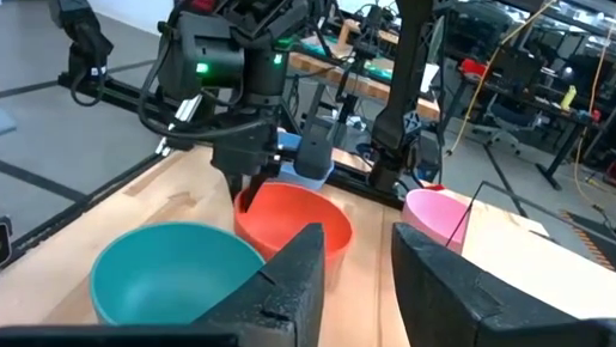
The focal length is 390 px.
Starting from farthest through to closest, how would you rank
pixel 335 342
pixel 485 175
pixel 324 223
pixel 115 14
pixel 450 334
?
pixel 115 14, pixel 485 175, pixel 324 223, pixel 335 342, pixel 450 334

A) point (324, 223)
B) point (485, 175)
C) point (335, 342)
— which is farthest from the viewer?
point (485, 175)

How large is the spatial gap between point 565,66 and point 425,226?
15.198ft

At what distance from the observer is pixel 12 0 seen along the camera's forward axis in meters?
4.10

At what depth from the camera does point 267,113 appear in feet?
1.37

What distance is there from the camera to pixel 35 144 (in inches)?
82.45

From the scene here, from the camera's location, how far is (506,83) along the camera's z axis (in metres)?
3.92

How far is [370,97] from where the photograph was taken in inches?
66.19

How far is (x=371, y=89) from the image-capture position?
167.6 cm

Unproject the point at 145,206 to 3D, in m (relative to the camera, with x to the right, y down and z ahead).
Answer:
(-0.212, 0.043, 0.519)

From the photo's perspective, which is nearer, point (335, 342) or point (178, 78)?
point (178, 78)

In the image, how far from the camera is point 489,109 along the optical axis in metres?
4.51

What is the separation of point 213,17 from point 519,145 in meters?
5.11

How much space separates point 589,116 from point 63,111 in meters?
4.75

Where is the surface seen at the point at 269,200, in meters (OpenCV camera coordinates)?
(-0.050, 0.035, 0.518)

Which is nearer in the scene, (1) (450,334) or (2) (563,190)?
(1) (450,334)

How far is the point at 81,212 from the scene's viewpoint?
1.554 feet

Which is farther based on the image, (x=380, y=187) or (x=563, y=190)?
(x=563, y=190)

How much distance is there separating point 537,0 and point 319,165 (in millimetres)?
4426

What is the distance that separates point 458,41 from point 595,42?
1.43 metres

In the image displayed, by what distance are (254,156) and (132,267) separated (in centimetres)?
15.5

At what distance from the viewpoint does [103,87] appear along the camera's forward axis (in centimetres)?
75.7

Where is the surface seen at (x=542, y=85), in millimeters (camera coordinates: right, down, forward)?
(2453, -921, 3937)
